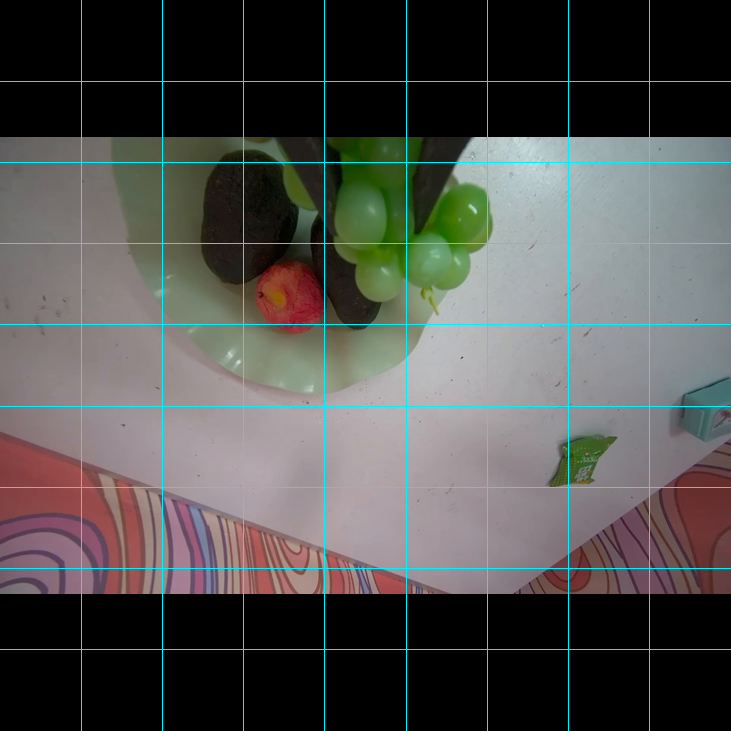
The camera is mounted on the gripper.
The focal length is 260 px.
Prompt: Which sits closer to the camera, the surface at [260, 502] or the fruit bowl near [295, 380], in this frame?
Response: the fruit bowl near [295, 380]

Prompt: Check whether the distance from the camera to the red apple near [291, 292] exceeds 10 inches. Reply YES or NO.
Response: NO

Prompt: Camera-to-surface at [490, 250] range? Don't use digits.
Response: ten inches

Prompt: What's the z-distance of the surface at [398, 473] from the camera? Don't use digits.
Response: fourteen inches

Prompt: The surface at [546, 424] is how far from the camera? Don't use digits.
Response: thirteen inches

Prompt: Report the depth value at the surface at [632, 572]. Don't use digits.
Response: seventeen inches

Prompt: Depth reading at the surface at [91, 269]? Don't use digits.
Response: nine inches

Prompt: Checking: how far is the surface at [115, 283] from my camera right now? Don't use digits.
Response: nine inches

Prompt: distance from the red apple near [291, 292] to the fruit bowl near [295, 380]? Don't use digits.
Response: three inches

